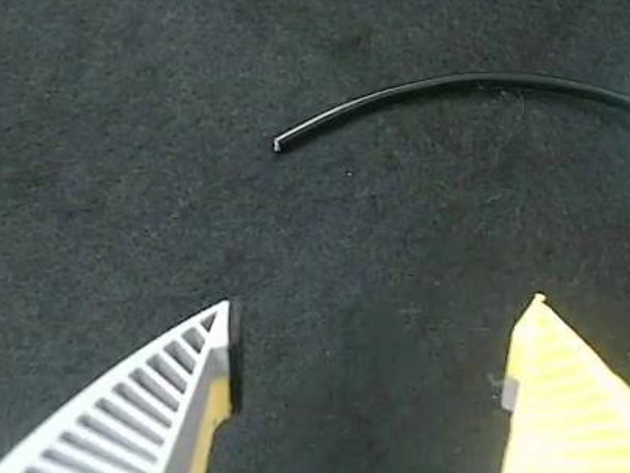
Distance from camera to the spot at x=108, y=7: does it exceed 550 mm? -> no
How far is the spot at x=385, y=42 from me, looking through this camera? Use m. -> roughly 0.238 m
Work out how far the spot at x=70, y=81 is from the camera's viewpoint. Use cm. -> roughly 21.2 cm
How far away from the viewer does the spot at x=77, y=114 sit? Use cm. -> roughly 20.8 cm
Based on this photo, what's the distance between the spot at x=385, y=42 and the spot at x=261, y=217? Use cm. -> roughly 7.8 cm
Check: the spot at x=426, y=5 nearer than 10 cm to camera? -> no
